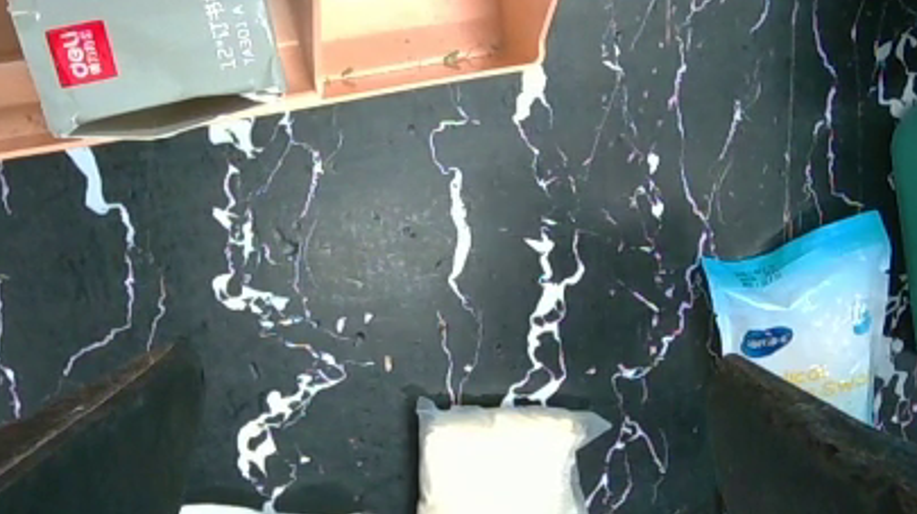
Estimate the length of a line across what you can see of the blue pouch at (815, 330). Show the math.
Real span ≈ 8.0 cm
Opposite edges: (723, 352), (884, 314)
Span in the image = √((884 − 723)² + (352 − 314)²) = 165 px
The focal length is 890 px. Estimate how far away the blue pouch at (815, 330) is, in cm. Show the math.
Depth = focal length × real span ÷ span in the image = 890 × 8.0 ÷ 165 = 43.2 cm
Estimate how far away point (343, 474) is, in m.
0.400
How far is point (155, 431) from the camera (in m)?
0.125
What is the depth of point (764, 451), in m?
0.116
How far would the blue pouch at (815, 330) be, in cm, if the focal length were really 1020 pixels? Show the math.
Depth = focal length × real span ÷ span in the image = 1020 × 8.0 ÷ 165 = 49.5 cm
